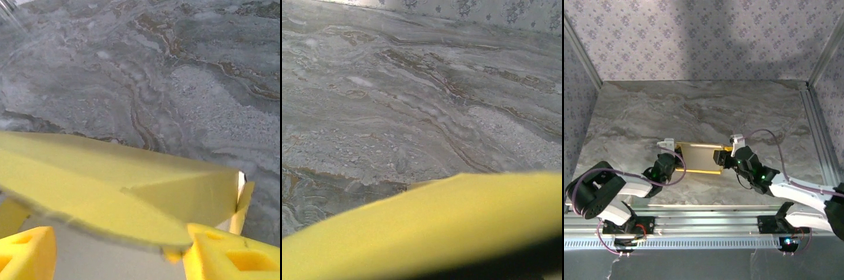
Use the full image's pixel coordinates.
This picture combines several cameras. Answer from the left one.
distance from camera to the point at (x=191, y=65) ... 31.9 centimetres
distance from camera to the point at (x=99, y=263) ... 23.0 centimetres
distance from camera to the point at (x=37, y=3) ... 66.5 centimetres
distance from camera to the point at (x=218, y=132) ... 25.7 centimetres
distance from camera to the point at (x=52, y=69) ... 44.5 centimetres
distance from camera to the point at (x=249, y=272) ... 6.3 centimetres
